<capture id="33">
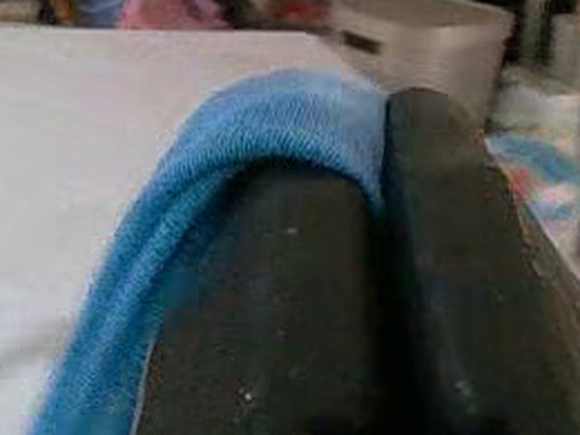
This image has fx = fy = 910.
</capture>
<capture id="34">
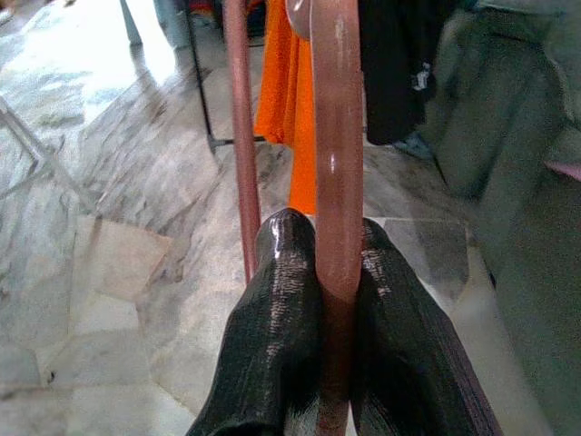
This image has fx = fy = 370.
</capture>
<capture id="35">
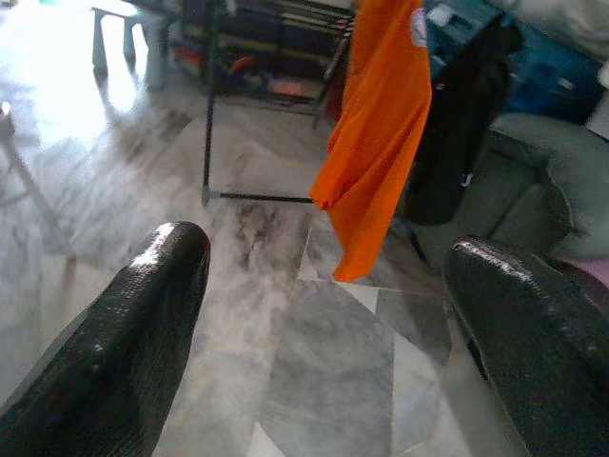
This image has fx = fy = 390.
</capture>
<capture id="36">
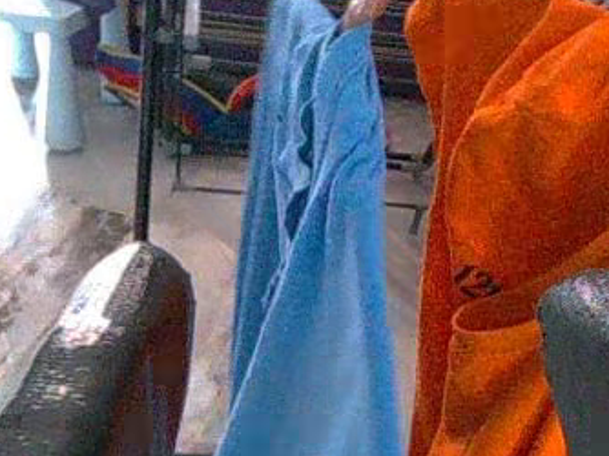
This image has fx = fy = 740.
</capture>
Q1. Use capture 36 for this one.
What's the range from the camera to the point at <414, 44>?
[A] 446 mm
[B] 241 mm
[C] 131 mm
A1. A

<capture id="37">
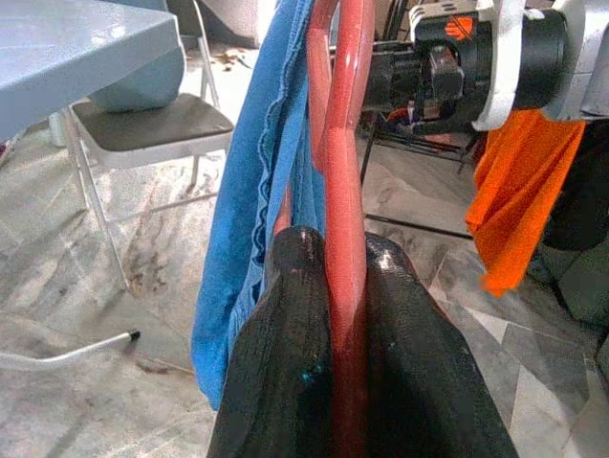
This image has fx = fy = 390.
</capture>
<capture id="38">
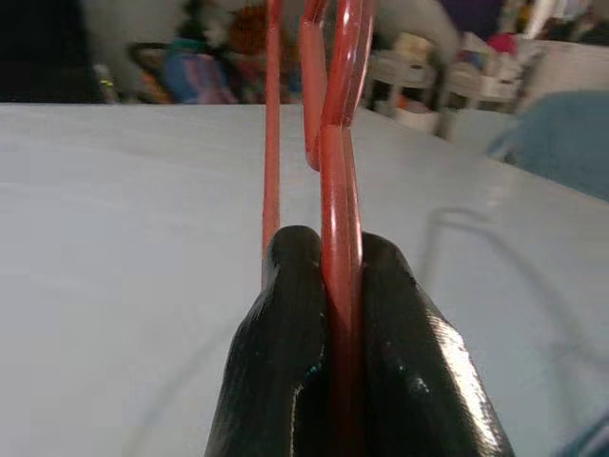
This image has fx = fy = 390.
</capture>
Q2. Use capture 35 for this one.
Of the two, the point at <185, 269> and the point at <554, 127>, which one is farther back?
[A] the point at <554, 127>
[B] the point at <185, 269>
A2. A

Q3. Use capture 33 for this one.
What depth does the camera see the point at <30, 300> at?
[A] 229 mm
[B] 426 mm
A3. B

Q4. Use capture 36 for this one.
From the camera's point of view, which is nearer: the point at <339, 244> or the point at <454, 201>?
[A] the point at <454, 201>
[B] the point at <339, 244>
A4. B

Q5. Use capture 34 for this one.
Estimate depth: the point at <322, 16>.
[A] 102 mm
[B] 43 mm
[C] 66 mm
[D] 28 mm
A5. C

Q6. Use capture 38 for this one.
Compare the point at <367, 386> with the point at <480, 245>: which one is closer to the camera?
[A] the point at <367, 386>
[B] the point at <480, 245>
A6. A

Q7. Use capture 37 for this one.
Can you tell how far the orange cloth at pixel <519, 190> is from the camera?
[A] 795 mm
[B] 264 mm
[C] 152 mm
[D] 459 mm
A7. A

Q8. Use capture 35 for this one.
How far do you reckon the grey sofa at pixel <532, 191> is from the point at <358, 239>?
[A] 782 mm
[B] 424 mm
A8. B

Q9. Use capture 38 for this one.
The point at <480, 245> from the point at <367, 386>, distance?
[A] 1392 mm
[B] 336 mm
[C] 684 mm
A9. B

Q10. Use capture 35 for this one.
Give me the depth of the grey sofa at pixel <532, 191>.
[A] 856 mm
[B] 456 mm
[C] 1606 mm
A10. A

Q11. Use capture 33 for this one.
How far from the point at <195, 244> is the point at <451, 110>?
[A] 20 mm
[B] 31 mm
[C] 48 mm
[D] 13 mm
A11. B

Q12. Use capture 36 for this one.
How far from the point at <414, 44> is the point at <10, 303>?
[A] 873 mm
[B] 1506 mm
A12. A

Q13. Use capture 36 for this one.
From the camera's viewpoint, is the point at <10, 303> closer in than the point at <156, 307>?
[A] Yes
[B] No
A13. B

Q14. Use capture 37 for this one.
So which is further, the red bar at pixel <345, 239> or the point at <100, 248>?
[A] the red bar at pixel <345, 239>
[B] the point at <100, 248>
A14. B

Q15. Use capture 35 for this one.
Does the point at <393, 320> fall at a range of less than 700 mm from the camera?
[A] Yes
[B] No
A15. B

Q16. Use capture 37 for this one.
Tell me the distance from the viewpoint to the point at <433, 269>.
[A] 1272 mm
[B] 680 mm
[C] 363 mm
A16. A

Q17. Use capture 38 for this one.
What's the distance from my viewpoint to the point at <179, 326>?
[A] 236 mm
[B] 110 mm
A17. A

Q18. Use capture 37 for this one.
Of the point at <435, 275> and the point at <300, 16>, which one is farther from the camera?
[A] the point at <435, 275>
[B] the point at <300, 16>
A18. A

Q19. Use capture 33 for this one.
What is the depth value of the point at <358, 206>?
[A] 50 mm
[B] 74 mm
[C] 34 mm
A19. B

